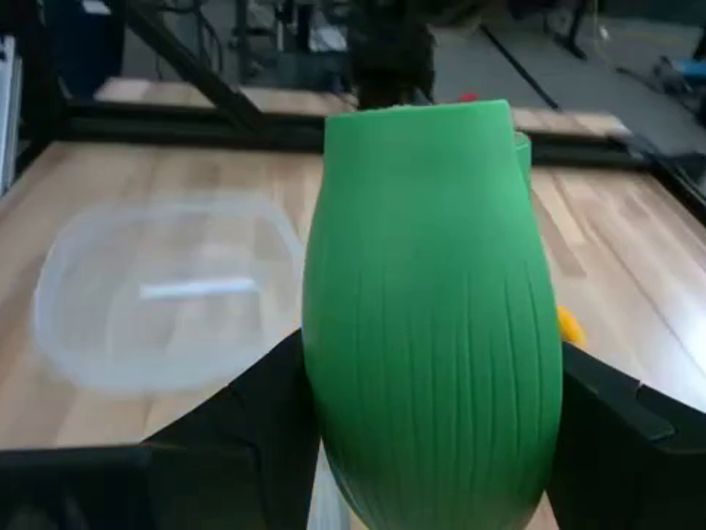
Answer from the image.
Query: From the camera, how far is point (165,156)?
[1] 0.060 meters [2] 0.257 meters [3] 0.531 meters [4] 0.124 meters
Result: 3
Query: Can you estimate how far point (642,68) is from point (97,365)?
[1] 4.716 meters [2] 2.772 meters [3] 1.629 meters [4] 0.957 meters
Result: 1
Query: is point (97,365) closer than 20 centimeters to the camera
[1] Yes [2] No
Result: 2
